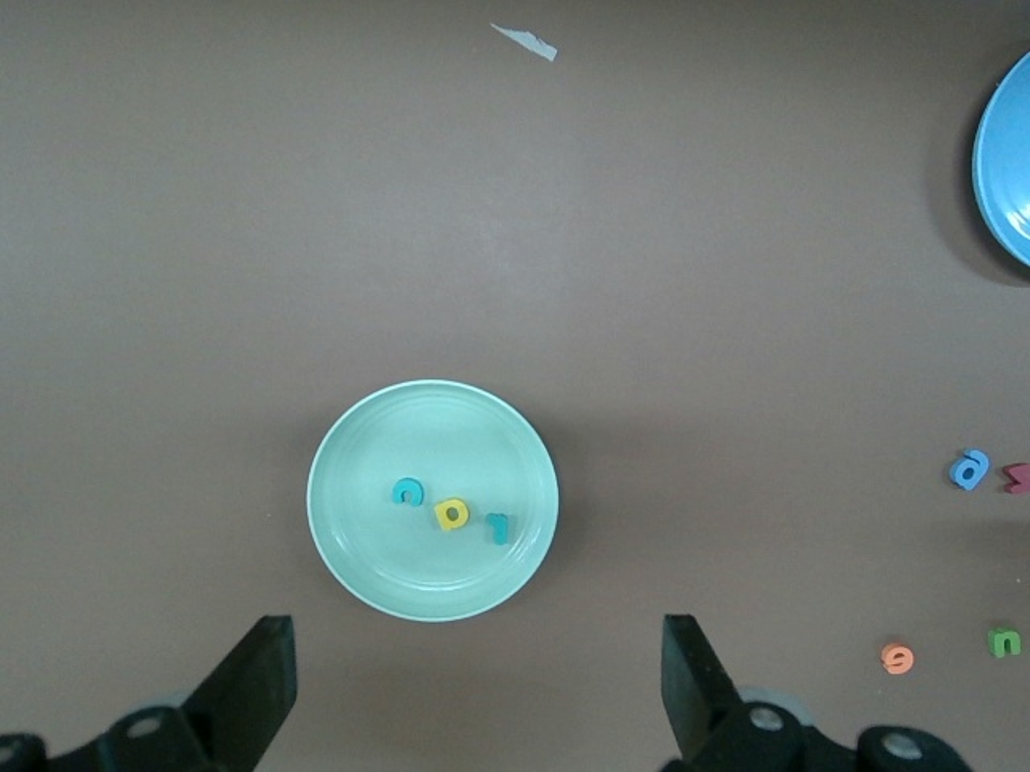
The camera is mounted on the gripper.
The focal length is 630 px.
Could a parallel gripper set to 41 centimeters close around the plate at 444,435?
Yes.
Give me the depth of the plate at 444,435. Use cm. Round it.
51 centimeters.
